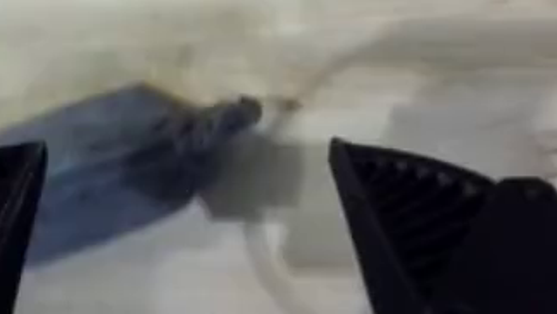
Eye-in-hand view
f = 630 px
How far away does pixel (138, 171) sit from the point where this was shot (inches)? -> 12.9
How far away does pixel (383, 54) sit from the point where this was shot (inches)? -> 14.3
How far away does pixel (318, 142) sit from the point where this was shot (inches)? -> 14.5
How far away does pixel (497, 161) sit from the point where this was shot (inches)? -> 14.2
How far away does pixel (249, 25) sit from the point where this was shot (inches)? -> 14.5
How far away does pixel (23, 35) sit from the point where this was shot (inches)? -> 15.1
